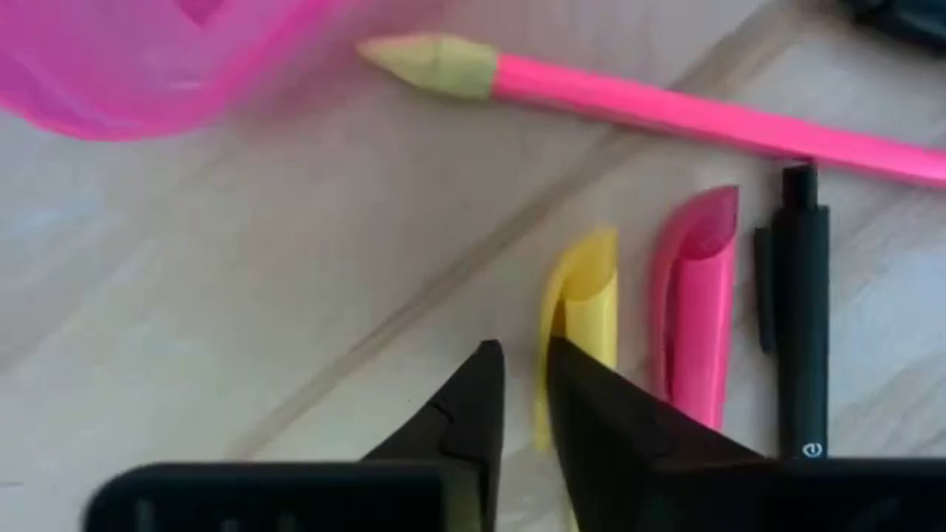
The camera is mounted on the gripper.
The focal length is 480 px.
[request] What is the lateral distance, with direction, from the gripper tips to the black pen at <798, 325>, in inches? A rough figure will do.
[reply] right by 2 in
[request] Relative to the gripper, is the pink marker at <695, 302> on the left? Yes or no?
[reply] no
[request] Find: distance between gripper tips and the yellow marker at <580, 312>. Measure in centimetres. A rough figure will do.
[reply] 2 cm
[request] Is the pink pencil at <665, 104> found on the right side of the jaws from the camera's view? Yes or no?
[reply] yes
